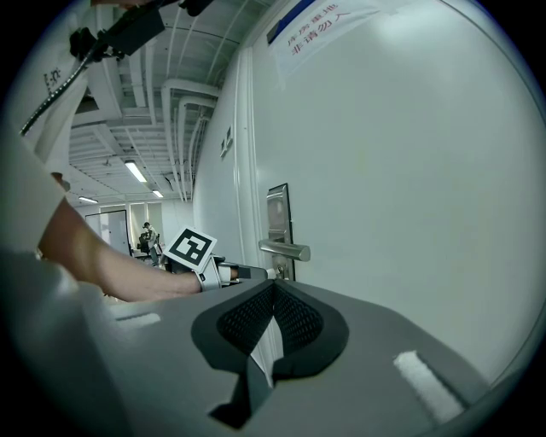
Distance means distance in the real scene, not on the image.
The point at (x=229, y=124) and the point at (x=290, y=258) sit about 28.7 in from each other.
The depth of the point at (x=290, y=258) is 7.2 in.
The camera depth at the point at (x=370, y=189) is 5.5 in.
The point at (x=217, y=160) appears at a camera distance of 30.5 in.
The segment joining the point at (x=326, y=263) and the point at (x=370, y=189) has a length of 5.3 in.
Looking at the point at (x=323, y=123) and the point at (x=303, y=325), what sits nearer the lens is the point at (x=303, y=325).
